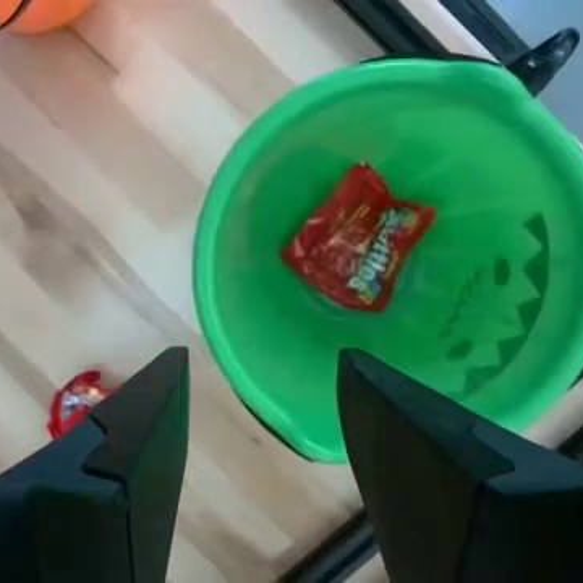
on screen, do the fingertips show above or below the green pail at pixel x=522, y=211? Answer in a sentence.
The fingertips appear below the green pail at pixel x=522, y=211 in the image.
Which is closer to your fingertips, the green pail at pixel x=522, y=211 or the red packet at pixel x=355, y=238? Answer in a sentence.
The green pail is nearest.
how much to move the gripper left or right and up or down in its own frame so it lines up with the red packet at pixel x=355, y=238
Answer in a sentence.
You'd move 0.069 m right and 0.032 m down.
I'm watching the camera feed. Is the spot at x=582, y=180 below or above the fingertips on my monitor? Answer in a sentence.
In the frame, the spot at x=582, y=180 is above the fingertips.
